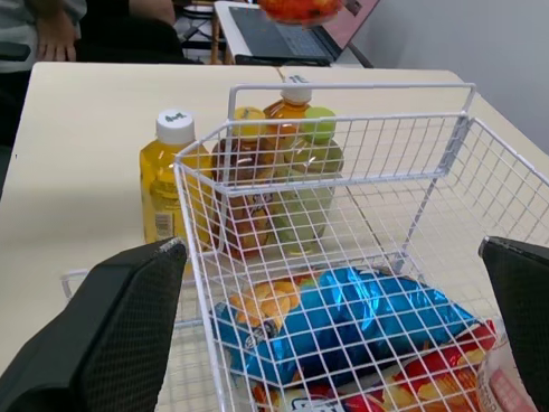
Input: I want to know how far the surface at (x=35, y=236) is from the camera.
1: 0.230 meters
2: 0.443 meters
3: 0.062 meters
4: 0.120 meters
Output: 2
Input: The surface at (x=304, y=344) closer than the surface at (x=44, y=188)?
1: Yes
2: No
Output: 1
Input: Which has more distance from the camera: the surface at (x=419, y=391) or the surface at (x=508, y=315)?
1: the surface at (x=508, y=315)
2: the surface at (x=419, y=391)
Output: 2
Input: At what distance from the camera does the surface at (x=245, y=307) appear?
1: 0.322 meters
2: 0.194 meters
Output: 1
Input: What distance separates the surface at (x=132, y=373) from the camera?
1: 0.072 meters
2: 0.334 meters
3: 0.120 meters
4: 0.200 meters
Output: 1
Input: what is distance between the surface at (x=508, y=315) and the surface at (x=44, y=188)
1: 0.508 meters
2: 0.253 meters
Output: 1
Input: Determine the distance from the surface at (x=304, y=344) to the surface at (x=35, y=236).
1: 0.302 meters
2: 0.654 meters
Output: 1
